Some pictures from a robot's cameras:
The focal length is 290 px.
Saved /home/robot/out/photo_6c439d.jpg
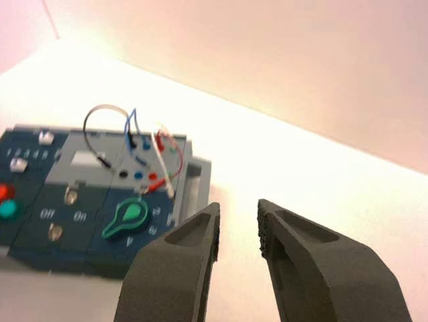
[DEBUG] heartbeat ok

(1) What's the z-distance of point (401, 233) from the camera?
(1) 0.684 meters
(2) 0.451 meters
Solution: 2
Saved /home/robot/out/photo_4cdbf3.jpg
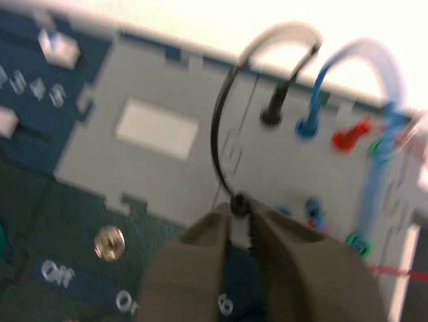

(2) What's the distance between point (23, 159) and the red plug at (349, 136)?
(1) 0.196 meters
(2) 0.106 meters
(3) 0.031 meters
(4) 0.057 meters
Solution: 1
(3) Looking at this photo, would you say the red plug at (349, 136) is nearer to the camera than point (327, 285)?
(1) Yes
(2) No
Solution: 2
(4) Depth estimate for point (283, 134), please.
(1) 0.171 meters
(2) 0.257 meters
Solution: 1
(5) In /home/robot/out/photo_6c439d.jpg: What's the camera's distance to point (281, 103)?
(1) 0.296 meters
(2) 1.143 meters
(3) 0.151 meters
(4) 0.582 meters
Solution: 4
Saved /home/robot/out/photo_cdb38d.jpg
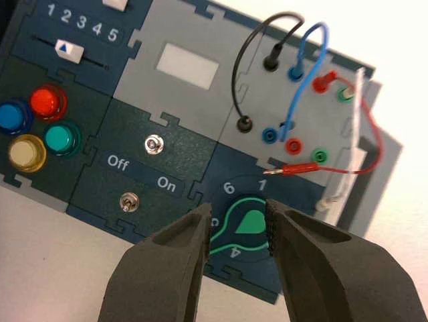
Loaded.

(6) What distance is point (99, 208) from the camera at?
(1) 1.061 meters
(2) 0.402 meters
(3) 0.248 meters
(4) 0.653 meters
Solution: 3
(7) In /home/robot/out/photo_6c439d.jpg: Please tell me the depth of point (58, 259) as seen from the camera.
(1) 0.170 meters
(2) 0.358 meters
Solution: 2
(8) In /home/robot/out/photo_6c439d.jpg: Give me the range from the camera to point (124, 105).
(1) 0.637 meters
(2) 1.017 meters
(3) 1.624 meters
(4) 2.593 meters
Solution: 1
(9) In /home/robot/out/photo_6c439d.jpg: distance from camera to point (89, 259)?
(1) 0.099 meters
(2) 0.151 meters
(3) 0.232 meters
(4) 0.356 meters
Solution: 4
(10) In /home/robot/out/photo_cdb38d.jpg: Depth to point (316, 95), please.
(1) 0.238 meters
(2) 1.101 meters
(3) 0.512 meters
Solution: 1
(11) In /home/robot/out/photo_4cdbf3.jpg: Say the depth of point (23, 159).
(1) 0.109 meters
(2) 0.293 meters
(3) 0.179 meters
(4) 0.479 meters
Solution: 3
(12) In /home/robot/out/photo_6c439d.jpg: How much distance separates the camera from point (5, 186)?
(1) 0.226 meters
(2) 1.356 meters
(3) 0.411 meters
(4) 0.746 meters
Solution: 3
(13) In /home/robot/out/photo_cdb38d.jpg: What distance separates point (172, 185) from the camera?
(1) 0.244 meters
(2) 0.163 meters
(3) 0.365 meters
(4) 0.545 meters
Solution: 1
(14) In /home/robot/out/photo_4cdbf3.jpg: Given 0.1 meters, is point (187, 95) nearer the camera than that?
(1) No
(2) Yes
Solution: 1
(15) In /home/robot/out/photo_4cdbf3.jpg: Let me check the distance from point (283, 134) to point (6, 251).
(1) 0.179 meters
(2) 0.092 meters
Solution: 1
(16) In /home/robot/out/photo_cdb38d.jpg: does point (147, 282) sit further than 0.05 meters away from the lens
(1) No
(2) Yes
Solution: 2
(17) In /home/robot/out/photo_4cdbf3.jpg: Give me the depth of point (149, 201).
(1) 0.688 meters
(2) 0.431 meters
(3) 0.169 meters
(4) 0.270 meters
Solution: 3
